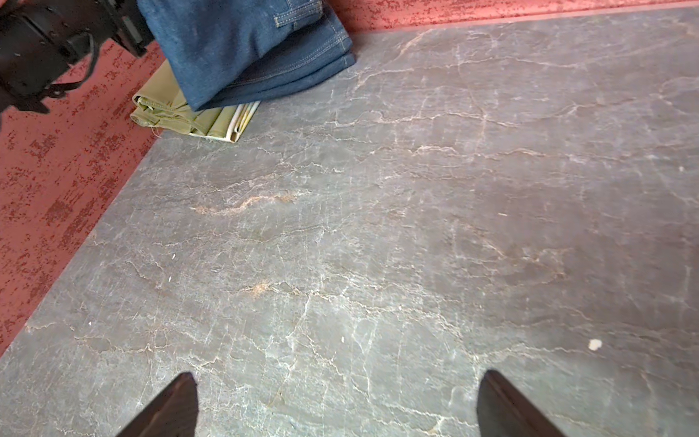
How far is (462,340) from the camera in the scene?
24.9 centimetres

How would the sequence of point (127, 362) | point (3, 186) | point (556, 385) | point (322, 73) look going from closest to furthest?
point (556, 385), point (127, 362), point (322, 73), point (3, 186)

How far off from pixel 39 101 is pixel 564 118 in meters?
0.469

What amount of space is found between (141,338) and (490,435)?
0.407 metres

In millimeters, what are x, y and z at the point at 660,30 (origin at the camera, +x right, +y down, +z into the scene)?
(259, -148, 288)

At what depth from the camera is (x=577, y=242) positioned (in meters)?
0.247

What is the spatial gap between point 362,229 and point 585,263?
171mm

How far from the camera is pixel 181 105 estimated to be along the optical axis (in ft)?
1.608

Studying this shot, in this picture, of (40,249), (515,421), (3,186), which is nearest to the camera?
(515,421)

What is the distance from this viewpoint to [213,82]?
0.368m

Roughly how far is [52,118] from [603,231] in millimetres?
726

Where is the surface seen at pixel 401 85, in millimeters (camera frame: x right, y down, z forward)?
(59, -146, 388)

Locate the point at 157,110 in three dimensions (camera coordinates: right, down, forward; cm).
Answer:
(-30.9, -16.3, 51.6)

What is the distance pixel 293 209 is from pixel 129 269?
0.859 ft

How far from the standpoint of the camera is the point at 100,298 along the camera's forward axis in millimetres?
449

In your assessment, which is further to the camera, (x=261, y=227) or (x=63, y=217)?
(x=63, y=217)

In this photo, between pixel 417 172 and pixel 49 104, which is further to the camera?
pixel 49 104

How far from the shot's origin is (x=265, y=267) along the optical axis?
1.159 ft

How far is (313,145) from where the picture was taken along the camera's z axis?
15.98 inches

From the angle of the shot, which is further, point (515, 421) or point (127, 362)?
point (127, 362)

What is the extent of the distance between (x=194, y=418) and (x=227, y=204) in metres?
0.354

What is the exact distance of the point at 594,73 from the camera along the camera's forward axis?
296 mm

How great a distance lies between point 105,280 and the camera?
46.0 centimetres
